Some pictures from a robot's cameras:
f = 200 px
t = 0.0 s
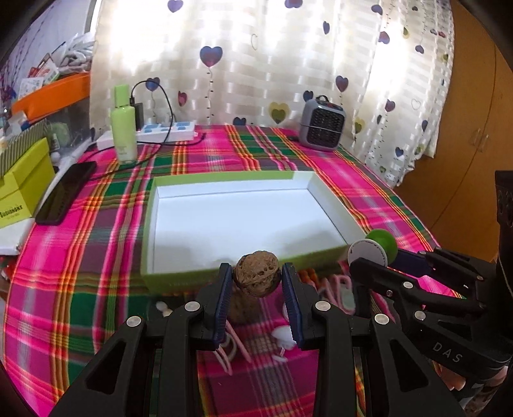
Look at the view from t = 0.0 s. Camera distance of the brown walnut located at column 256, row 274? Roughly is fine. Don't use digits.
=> Eleven centimetres.
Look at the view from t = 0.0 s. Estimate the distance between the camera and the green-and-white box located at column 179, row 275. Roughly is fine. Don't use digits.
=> Fifteen centimetres.
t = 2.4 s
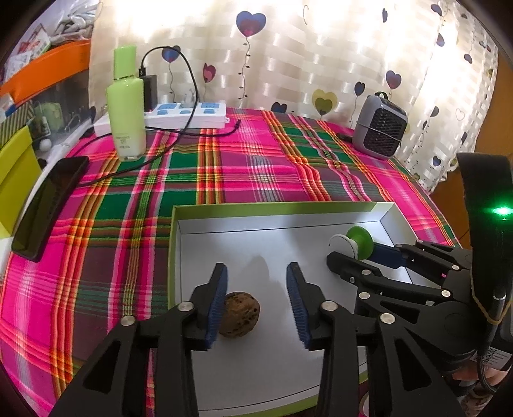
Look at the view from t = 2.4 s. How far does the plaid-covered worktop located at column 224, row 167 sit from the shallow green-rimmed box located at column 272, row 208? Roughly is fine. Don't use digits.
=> Ten centimetres.
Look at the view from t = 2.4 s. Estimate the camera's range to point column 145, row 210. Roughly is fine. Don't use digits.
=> Seventeen centimetres.
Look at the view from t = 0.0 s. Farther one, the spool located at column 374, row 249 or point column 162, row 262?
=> Point column 162, row 262.
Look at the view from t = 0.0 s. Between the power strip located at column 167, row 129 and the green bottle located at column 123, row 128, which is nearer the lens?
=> The green bottle.
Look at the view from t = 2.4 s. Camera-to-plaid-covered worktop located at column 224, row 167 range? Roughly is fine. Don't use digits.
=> Twenty-three centimetres.
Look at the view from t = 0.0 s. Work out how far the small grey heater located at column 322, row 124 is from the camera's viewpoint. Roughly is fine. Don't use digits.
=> Forty-three centimetres.
